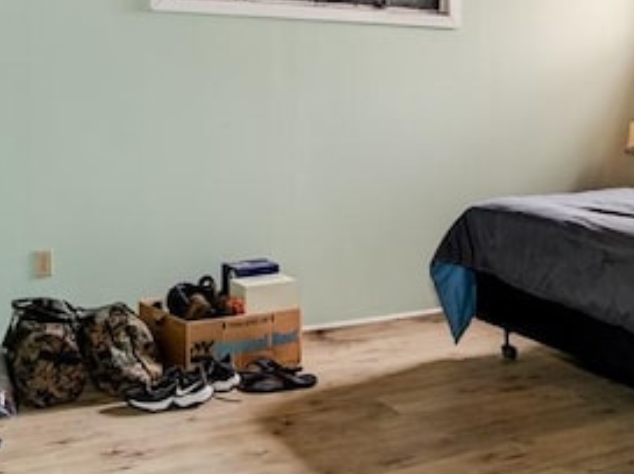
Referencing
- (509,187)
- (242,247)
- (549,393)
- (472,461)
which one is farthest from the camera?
(509,187)

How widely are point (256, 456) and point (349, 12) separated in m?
2.35

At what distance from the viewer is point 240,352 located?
3.71 m

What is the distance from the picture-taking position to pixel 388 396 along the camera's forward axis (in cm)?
350

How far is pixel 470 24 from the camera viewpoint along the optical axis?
15.3 ft

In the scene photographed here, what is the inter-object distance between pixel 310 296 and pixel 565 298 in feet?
5.00

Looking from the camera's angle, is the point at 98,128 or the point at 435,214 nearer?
the point at 98,128

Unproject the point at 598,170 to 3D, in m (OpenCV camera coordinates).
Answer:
(1.75, -0.42, 5.31)

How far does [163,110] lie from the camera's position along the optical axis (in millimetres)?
3931

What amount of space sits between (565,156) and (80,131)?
292cm

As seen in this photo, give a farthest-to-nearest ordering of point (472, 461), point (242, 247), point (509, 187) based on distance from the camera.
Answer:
point (509, 187) → point (242, 247) → point (472, 461)

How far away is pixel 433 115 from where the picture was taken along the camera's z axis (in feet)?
15.2

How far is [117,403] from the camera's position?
339 cm

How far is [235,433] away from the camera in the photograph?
122 inches

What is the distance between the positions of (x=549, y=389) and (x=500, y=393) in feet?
0.71

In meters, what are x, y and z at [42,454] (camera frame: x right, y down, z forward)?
(-0.91, 0.71, 2.92)

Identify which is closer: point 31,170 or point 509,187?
point 31,170

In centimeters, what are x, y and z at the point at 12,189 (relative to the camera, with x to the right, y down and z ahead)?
(-132, -21, 366)

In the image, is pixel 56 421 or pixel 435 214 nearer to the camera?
pixel 56 421

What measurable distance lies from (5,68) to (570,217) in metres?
2.43

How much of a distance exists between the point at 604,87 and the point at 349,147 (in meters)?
1.87

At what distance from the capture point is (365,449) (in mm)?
2977

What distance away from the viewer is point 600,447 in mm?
3012
